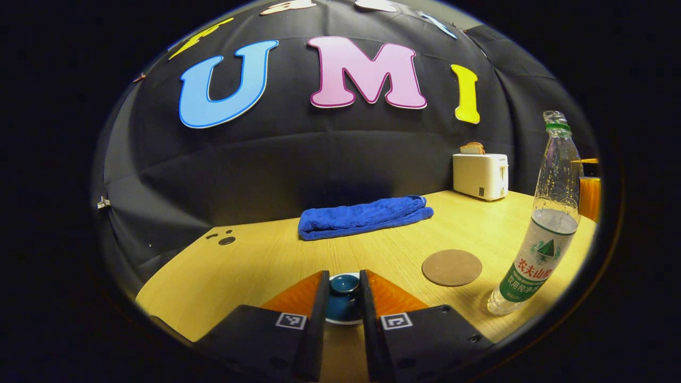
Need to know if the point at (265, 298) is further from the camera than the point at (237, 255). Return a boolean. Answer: false
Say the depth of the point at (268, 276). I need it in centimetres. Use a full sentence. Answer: The point at (268, 276) sits 23.4 centimeters from the camera.
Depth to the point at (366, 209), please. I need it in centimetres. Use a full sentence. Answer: The estimated depth of the point at (366, 209) from the camera is 48.6 centimeters.
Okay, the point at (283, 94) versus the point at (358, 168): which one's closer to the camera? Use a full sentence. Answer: Looking at the point at (283, 94) and the point at (358, 168), what sits nearer the lens is the point at (283, 94).
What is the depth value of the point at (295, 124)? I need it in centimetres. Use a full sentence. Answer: The distance between the camera and the point at (295, 124) comes out to 38.0 centimeters.
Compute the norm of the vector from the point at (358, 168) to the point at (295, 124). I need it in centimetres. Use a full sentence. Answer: The estimated distance from the point at (295, 124) to the point at (358, 168) is 21.4 centimeters.
